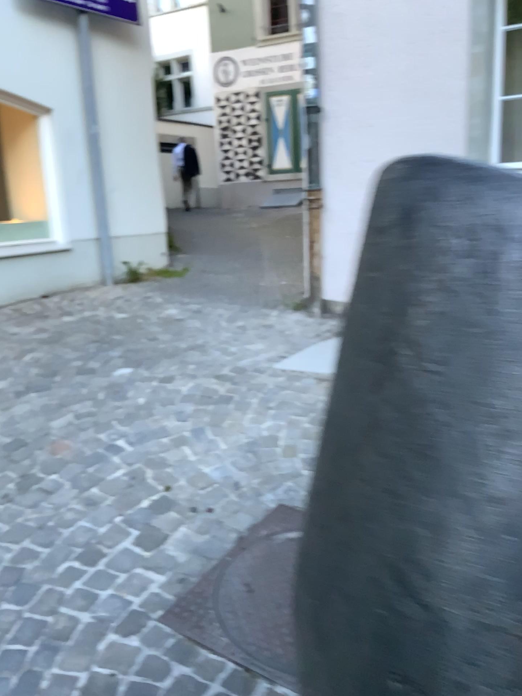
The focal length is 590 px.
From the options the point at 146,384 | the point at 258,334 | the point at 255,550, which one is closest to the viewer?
the point at 255,550

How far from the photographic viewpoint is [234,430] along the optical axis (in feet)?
8.54

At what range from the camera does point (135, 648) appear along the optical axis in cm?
152

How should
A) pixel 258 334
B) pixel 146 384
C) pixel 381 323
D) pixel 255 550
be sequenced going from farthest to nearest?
1. pixel 258 334
2. pixel 146 384
3. pixel 255 550
4. pixel 381 323

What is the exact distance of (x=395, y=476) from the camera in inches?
25.6

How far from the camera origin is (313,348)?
11.3 ft

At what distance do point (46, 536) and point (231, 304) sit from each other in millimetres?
2909

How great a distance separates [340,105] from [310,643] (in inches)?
153

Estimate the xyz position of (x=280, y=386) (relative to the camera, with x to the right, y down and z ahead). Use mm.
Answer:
(100, 198, 3003)

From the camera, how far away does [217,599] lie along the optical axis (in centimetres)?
169

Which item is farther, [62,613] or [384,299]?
[62,613]

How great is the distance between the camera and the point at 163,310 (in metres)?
4.54

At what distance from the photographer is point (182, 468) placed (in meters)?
2.33

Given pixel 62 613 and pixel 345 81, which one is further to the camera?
pixel 345 81

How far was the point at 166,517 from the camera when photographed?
2.05m

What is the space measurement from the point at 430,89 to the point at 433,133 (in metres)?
0.26

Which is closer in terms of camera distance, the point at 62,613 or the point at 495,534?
the point at 495,534

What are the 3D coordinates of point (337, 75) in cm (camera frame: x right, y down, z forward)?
(52, -185, 396)

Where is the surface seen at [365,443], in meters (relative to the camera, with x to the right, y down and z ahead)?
(0.12, 0.11, 0.67)

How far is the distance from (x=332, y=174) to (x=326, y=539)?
380cm

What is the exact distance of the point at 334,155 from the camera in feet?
13.6

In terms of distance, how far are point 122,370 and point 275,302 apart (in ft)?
5.67

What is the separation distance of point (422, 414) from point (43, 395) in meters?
2.70
